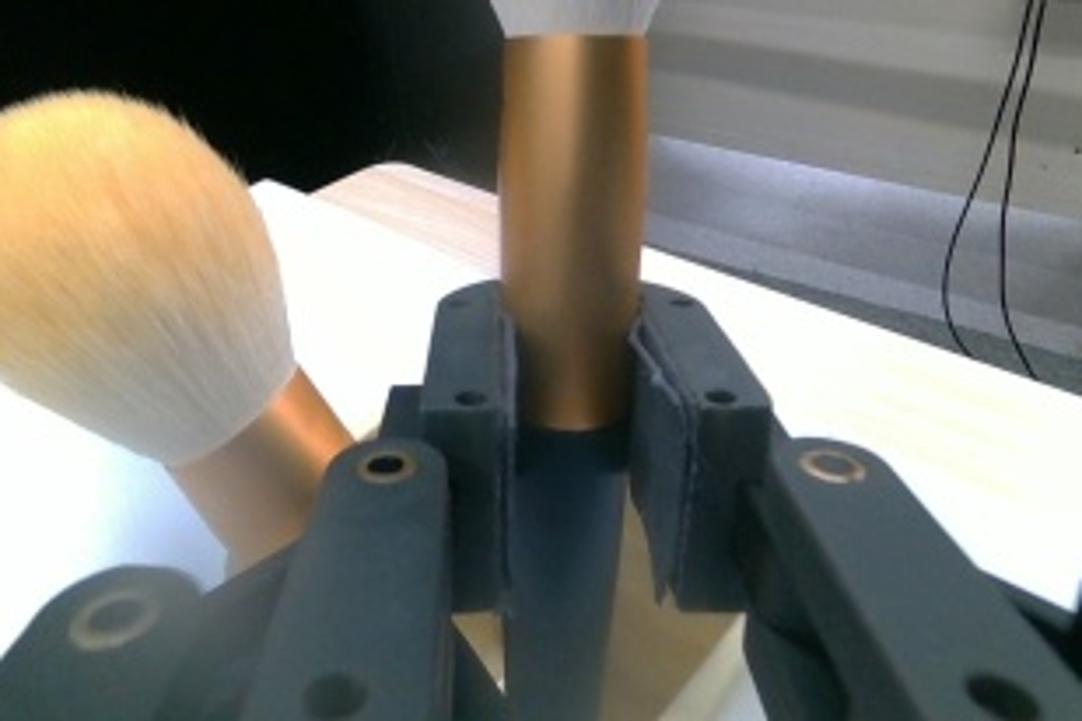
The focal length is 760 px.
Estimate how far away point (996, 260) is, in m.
1.241
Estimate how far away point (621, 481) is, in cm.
8.8
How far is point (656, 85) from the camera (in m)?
1.487
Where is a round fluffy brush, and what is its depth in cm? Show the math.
Location: (113, 274)
Opposite edges: (56, 410), (254, 212)
Apparent size = √((254 - 56)² + (410 - 212)²) = 280 px
True size ≈ 3.7 cm
Distance from the camera = focal length · true size / apparent size = 760 · 3.7 / 280 = 10.0 cm
